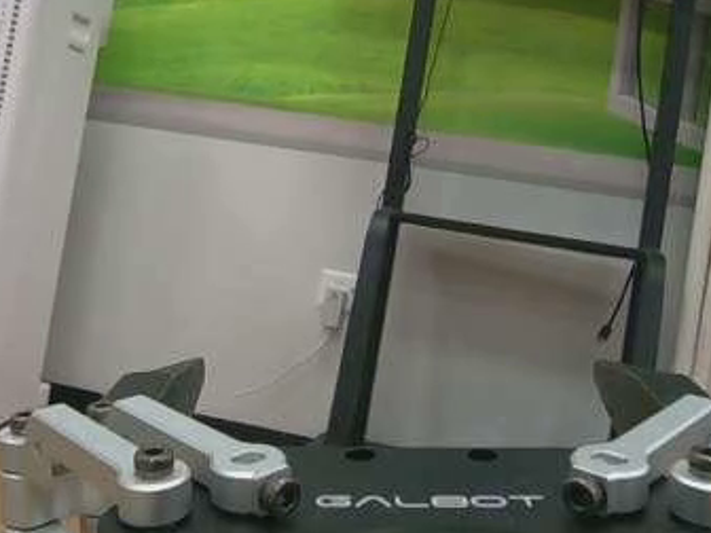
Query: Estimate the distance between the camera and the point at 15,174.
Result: approximately 1.50 m
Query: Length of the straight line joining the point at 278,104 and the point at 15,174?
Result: approximately 0.61 m
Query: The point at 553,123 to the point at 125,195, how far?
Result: approximately 0.99 m
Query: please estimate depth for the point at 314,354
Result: approximately 1.88 m
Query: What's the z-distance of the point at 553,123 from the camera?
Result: approximately 1.76 m
